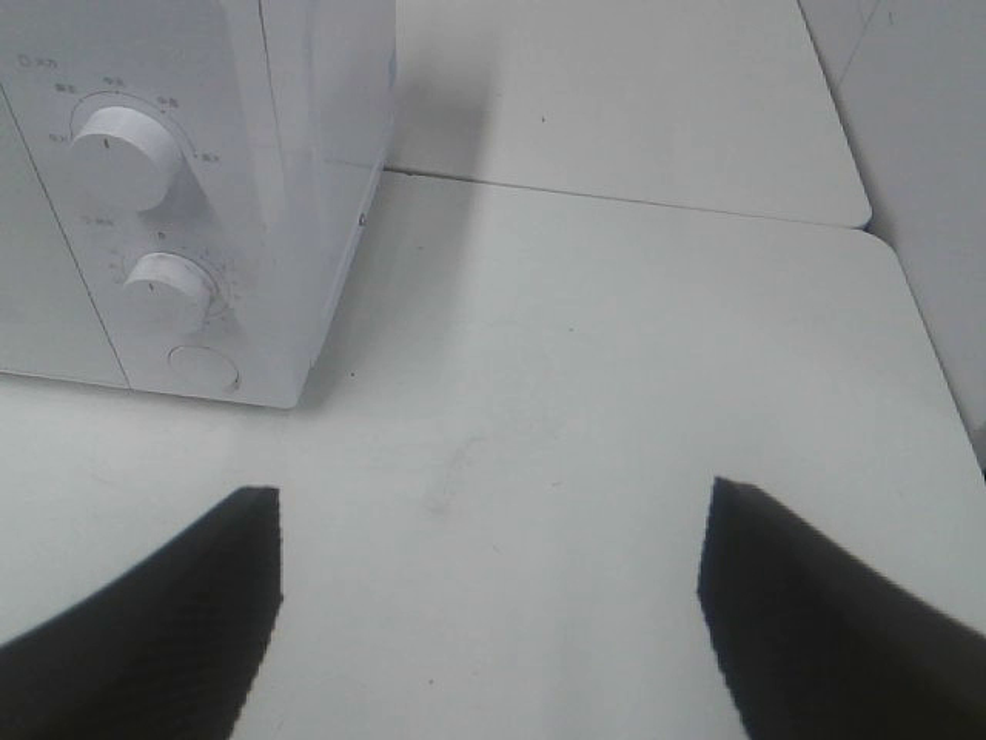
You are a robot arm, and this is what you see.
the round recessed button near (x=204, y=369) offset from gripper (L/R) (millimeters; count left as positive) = 146
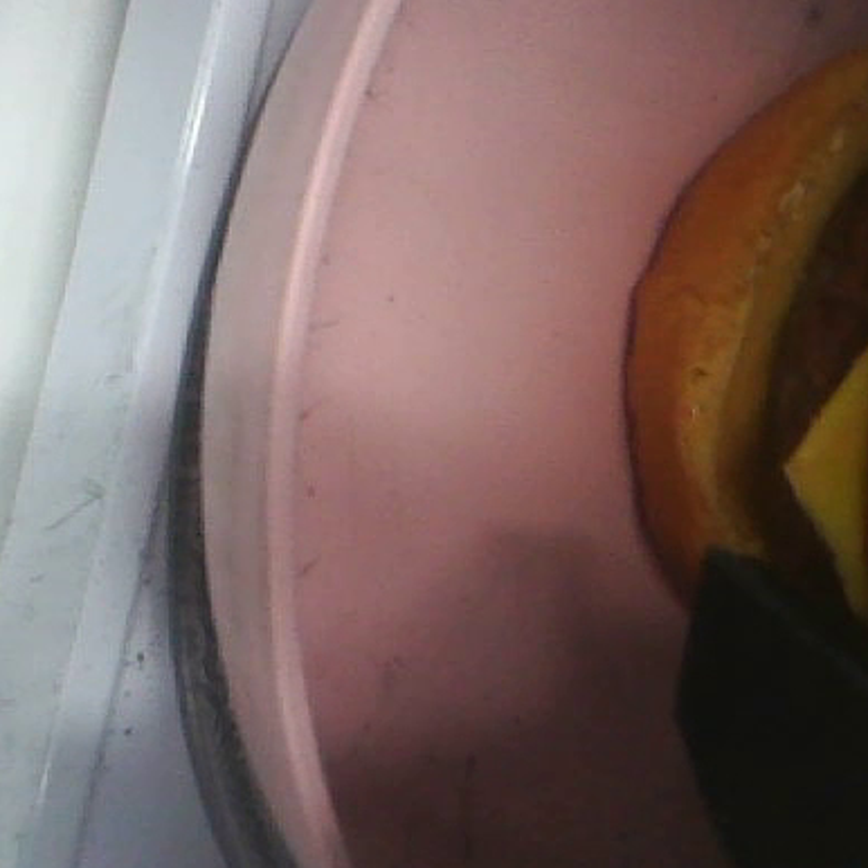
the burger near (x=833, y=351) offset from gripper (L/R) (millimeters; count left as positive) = -84
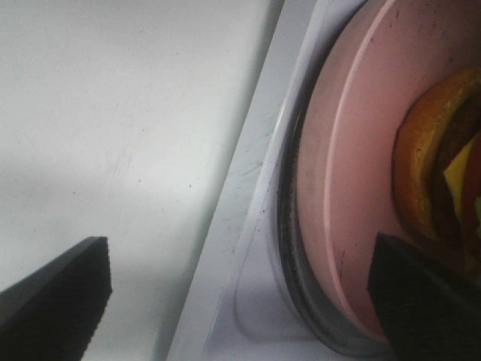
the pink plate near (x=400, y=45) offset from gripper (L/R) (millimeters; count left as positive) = -100
